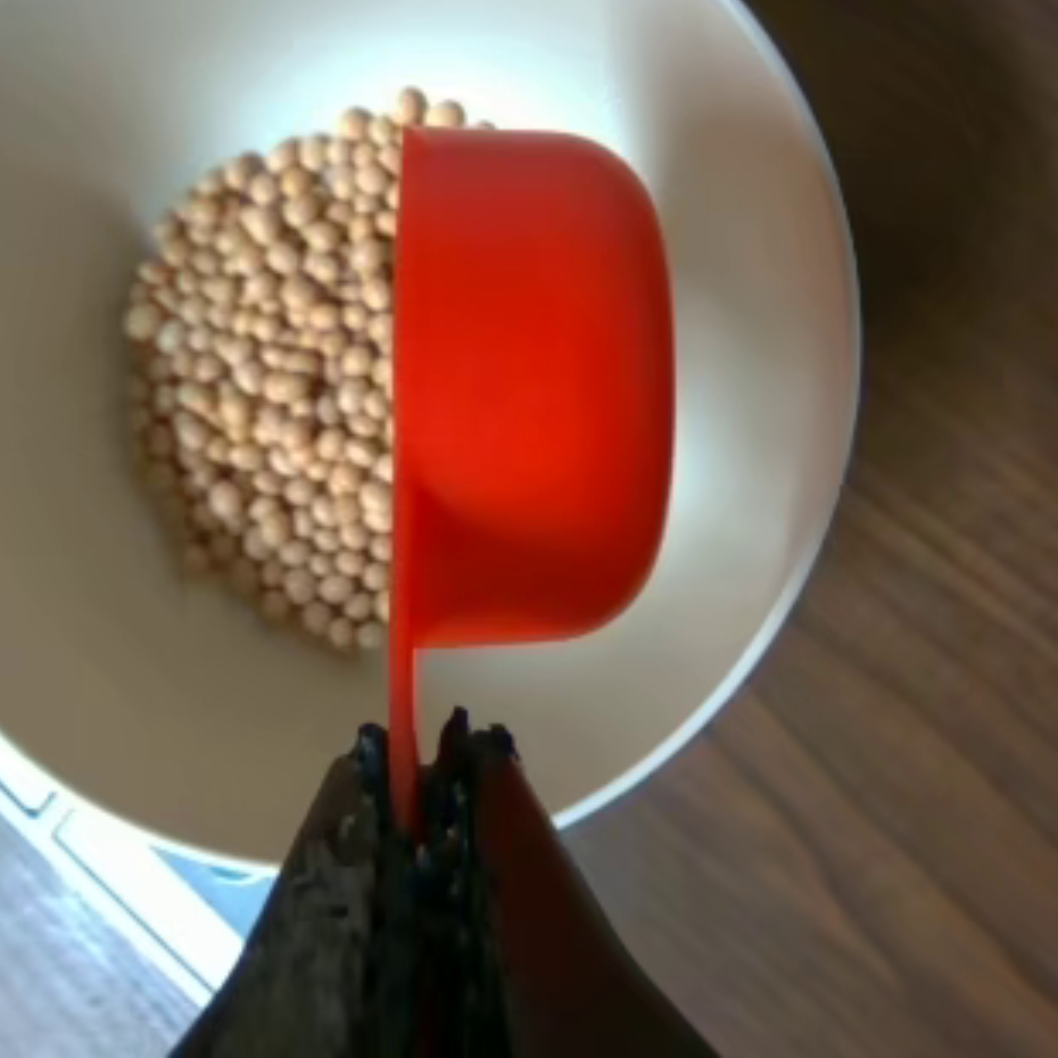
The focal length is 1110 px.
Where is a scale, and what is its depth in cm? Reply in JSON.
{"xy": [179, 902], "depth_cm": 27.2}
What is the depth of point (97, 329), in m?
0.24
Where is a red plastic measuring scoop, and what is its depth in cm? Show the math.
Position in the image: (534, 336)
Edge pixels: (399, 480), (668, 484)
Size in pixels = sqrt((668 - 399)**2 + (484 - 480)**2) = 269 px
Physical size ~ 2.4 cm
Distance from the camera = focal length * physical size / size in pixels = 1110 * 2.4 / 269 = 9.9 cm
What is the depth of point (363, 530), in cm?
23.1
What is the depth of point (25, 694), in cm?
19.4
